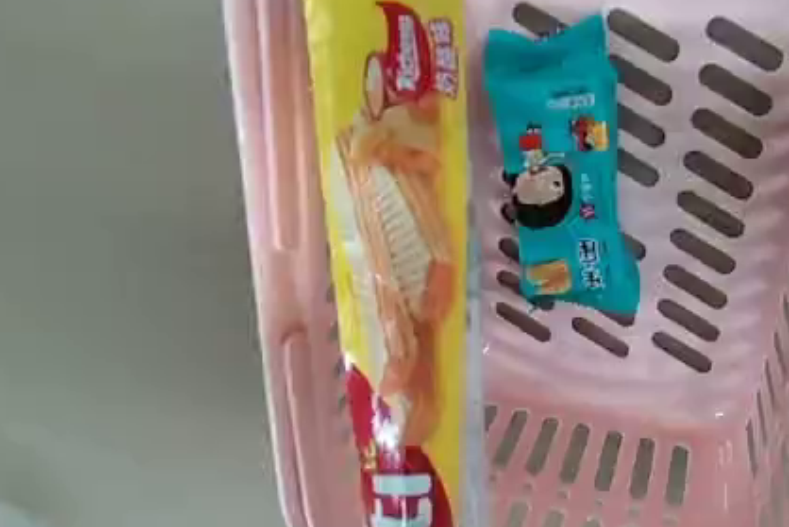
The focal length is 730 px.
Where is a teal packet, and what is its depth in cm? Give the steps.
Location: (553, 87)
Opposite edges: (545, 38), (584, 305)
Apparent size = √((584 − 545)² + (305 − 38)²) = 270 px
Physical size ≈ 11.6 cm
Depth = focal length × physical size ÷ apparent size = 730 × 11.6 ÷ 270 = 31.4 cm
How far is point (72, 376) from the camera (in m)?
0.53
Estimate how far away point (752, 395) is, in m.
0.35
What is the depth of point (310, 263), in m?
0.25
